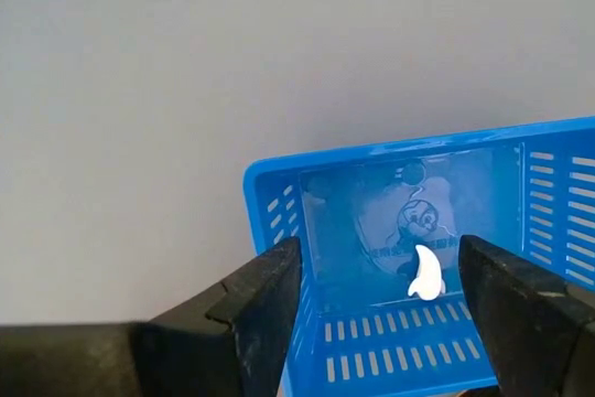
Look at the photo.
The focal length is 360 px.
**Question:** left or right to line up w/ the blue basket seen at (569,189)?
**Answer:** The answer is right.

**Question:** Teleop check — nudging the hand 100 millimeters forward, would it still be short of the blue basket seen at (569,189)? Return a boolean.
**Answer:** false

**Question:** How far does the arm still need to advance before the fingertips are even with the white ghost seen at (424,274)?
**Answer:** Around 3.0 inches to go.

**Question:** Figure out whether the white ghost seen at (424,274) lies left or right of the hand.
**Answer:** I'm going with right.

